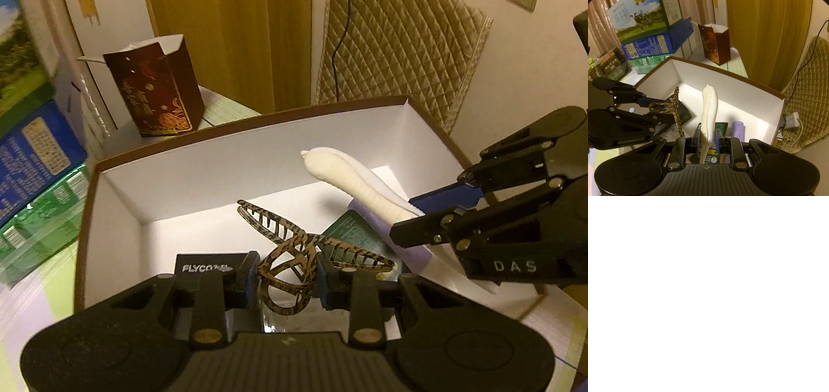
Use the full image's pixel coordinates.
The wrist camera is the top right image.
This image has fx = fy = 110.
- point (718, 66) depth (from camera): 43.9 cm.
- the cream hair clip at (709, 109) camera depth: 15.5 cm.
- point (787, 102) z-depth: 63.2 cm.
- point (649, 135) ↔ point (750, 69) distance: 64.1 cm.
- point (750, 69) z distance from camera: 63.0 cm.
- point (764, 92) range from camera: 21.2 cm.
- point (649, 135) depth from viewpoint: 11.6 cm.
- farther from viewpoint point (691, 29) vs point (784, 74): Point (784, 74).
